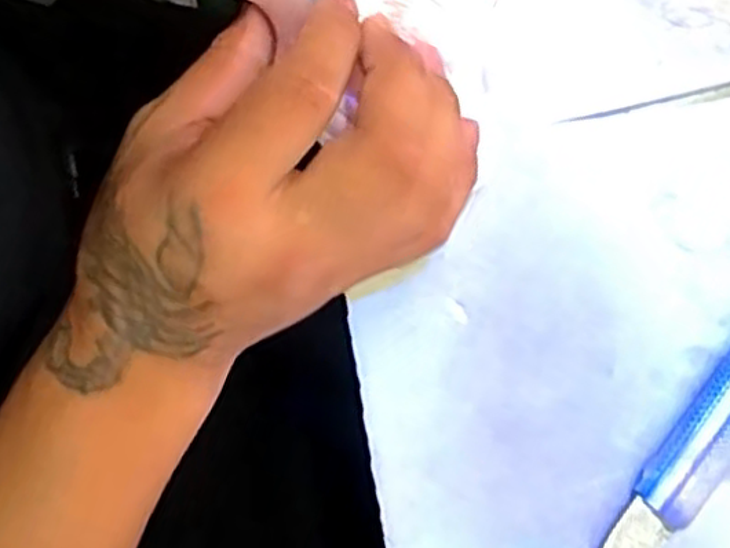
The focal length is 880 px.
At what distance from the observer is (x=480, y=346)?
385mm

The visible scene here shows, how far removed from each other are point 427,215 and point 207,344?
0.09 meters

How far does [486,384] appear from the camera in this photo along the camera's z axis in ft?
1.25

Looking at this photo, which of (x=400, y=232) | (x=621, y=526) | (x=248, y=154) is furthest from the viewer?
(x=621, y=526)

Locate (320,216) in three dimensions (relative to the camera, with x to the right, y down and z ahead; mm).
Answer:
(-13, -17, 260)

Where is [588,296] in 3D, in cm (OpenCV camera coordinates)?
(9.8, 1.0, 38.3)

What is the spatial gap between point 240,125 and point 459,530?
0.673 ft

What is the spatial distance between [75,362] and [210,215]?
8.0 centimetres

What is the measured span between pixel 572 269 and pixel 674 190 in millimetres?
59

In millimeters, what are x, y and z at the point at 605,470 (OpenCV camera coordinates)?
(101, 82, 371)

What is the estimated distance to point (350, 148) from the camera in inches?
10.13

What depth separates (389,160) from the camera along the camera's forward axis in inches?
10.03

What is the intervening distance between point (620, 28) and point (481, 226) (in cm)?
11.6

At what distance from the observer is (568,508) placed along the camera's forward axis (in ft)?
1.21

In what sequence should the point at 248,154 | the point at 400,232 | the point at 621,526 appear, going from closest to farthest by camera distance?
1. the point at 248,154
2. the point at 400,232
3. the point at 621,526

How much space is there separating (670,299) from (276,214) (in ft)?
0.67

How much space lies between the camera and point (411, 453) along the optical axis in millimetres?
380

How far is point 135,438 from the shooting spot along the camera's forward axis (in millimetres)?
311

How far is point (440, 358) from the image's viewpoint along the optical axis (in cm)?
38.6

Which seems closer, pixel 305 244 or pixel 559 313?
pixel 305 244

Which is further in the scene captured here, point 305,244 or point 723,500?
point 723,500

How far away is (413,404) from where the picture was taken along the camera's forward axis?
38.4 centimetres

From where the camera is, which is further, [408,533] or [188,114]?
[408,533]
